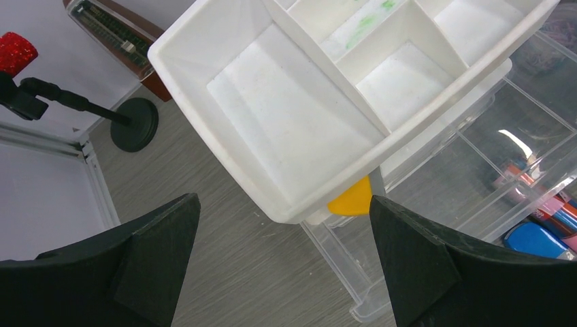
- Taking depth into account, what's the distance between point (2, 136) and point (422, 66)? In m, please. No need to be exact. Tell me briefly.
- The 3D distance between point (2, 136) and point (422, 66) comes to 0.70 meters.
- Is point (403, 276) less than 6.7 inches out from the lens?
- yep
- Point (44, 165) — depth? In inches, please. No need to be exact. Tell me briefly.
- In this image, the depth of point (44, 165) is roughly 23 inches.
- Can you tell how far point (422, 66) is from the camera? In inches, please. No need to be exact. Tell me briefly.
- Seen from the camera, point (422, 66) lies at a depth of 8 inches.
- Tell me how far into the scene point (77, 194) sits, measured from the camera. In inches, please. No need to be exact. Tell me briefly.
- From the lens, point (77, 194) is about 24 inches away.
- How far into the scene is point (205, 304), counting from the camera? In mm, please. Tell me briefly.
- Seen from the camera, point (205, 304) lies at a depth of 457 millimeters.
